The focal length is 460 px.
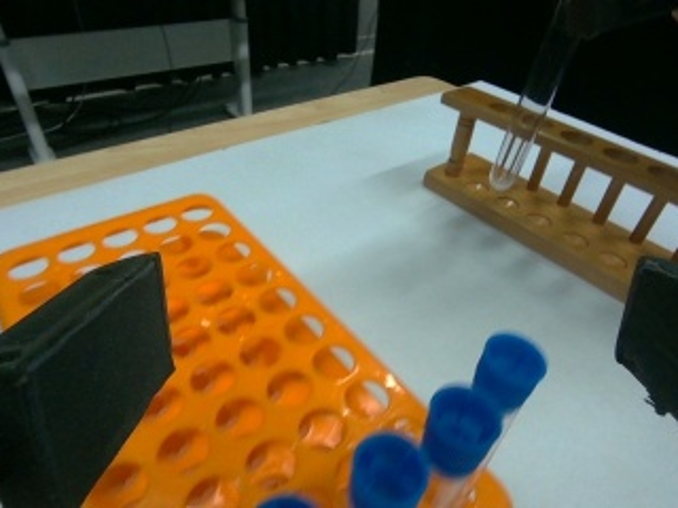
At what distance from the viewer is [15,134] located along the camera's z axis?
1.753 metres

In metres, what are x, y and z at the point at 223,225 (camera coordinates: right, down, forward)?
(-0.068, -0.017, 0.272)

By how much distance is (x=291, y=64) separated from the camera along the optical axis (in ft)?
8.124

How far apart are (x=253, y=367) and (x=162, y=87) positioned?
2.260 metres

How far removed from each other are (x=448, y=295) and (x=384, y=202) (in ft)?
0.373

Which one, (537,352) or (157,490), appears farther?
(157,490)

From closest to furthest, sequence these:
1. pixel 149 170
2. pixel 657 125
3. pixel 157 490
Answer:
pixel 157 490
pixel 149 170
pixel 657 125

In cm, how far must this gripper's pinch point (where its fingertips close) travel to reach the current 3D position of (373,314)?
17.8

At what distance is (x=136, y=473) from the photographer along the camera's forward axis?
0.159 meters

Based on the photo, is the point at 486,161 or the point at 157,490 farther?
the point at 486,161

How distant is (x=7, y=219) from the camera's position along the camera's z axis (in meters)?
0.337

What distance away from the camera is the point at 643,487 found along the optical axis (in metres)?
0.212

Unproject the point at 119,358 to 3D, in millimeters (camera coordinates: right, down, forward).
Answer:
(-34, 16, 72)

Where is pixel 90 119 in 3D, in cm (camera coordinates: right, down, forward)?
(-99.9, -54.1, 186.3)

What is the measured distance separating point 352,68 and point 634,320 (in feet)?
8.781

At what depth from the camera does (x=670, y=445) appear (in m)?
0.229

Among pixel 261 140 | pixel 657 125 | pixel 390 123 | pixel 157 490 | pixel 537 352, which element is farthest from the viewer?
pixel 657 125

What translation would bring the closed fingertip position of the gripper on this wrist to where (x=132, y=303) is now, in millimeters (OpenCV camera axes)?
(-46, 0, -38)

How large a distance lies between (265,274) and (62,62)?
1.616 m

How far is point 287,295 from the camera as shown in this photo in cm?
23.2

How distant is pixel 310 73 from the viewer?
246.1cm

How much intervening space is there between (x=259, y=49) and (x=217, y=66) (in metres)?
0.238

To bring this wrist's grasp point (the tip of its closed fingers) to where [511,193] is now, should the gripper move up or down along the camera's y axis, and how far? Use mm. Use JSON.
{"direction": "up", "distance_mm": 59}

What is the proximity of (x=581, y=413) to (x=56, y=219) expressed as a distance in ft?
1.211

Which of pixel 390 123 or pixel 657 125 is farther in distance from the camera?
pixel 657 125

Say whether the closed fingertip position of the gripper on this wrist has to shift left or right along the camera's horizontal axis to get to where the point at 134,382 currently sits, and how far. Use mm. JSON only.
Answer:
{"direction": "left", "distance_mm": 46}

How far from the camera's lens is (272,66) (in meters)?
2.407
